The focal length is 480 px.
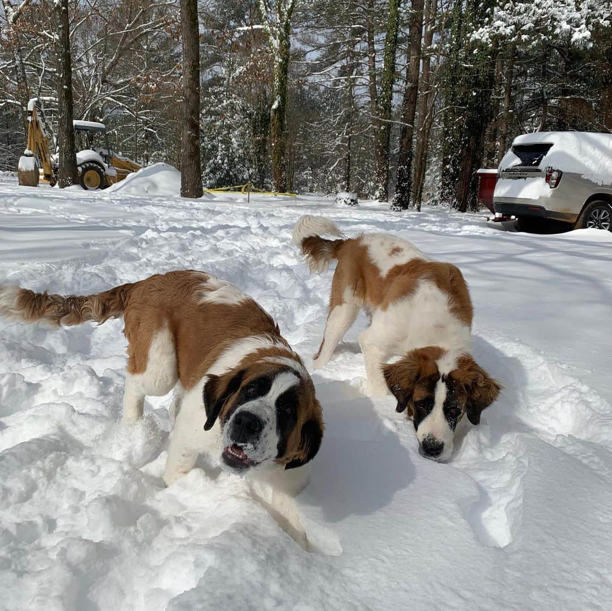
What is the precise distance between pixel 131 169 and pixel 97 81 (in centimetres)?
541

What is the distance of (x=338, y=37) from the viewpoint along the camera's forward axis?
25.3 metres

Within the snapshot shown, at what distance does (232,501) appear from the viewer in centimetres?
229

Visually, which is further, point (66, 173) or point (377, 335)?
point (66, 173)

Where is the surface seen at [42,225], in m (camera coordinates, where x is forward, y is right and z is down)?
(7.72, -4.21, -1.29)

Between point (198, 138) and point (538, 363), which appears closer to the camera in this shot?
point (538, 363)

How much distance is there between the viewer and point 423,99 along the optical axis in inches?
1046

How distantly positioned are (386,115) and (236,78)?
10857 millimetres

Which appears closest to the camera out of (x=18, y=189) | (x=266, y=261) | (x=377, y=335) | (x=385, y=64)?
(x=377, y=335)

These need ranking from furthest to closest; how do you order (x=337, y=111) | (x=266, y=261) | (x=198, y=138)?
(x=337, y=111) → (x=198, y=138) → (x=266, y=261)

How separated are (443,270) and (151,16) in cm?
2639

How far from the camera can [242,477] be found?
252cm

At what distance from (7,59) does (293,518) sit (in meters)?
32.1

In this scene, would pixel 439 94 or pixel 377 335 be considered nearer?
pixel 377 335

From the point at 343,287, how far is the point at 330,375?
92cm

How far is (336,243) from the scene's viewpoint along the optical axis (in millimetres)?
5258

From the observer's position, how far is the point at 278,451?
223cm

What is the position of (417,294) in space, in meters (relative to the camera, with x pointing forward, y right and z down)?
(3.85, 0.89, -0.09)

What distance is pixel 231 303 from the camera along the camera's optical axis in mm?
3049

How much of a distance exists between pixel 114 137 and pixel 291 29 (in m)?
22.5

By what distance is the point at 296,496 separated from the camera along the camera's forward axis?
246 centimetres

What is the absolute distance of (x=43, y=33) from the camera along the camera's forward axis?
19.3m

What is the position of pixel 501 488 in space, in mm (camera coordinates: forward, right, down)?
(2582, 1046, 978)
